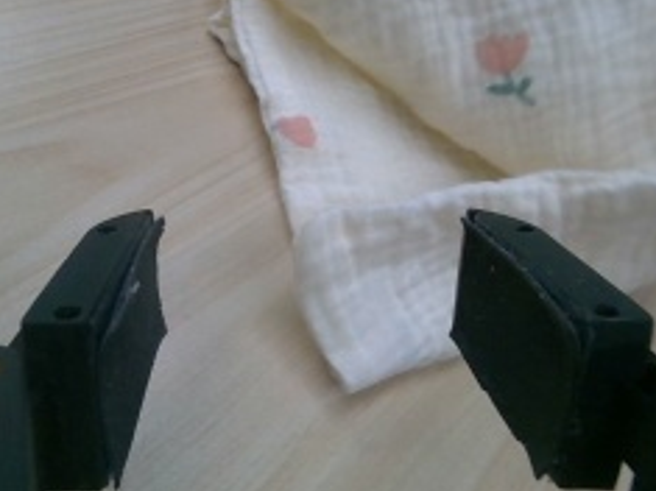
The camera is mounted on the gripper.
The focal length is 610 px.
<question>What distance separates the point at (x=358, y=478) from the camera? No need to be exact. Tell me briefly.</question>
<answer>16 cm, roughly.</answer>
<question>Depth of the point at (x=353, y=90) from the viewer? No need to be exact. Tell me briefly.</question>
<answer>Depth: 25 cm.</answer>
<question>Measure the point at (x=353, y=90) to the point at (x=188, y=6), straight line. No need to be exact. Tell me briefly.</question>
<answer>8 cm</answer>
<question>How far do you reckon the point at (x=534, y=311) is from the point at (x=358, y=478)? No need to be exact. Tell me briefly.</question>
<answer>It comes to 9 cm.</answer>
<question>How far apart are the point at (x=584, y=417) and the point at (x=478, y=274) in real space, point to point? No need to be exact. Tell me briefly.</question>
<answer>Somewhere around 3 cm.</answer>
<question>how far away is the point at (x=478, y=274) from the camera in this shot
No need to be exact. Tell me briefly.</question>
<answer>10 cm.</answer>
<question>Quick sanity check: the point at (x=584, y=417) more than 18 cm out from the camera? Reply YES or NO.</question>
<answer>NO.</answer>
